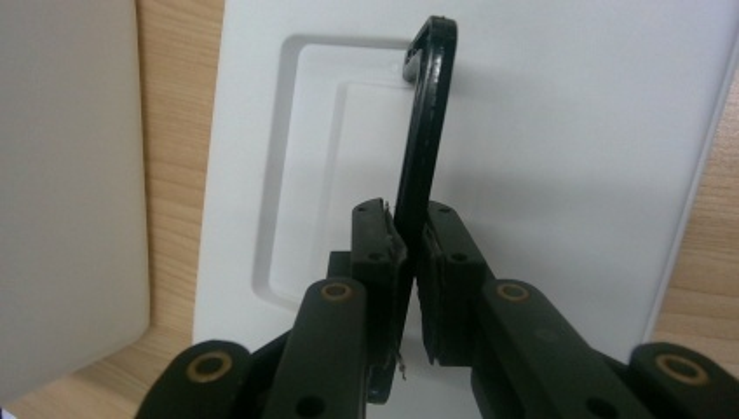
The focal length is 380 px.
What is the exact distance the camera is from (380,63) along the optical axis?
141mm

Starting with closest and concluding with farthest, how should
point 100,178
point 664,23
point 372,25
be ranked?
point 664,23 < point 372,25 < point 100,178

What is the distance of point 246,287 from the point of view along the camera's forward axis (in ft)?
0.55

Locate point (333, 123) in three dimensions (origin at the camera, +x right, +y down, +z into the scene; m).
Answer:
(-0.014, -0.034, 0.151)

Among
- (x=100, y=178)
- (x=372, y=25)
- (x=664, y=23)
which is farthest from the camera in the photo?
(x=100, y=178)

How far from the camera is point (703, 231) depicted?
12.7 cm

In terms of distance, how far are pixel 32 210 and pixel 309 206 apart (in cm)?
12.5

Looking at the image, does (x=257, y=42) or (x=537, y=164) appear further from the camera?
(x=257, y=42)

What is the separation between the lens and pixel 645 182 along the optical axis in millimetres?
114

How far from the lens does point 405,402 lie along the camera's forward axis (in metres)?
0.14

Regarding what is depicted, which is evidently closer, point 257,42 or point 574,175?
point 574,175

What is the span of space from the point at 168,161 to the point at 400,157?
0.483 ft

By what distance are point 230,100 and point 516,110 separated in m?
0.12

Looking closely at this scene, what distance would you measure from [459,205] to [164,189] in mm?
174

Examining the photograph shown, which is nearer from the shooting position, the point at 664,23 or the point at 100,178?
the point at 664,23

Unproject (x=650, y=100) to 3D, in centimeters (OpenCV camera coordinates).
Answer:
(8.4, -3.2, 11.2)

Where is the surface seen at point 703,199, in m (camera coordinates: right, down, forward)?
(0.113, -0.003, 0.127)

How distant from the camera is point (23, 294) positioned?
166 mm

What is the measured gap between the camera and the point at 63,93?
175 millimetres

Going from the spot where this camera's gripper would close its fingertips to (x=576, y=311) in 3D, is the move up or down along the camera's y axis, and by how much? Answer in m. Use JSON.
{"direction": "down", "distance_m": 0.027}

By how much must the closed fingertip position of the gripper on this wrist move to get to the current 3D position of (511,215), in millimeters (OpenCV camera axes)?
(39, -4, 15)

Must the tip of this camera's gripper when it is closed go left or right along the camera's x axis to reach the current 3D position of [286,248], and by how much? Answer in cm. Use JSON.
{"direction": "left", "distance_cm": 4.4}

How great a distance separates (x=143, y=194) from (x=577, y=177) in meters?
0.22

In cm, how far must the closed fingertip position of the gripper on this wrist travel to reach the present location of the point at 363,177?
4.2

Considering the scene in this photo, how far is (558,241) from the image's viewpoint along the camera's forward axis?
0.12 meters

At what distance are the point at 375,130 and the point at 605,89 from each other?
76 mm

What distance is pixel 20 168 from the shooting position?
0.529ft
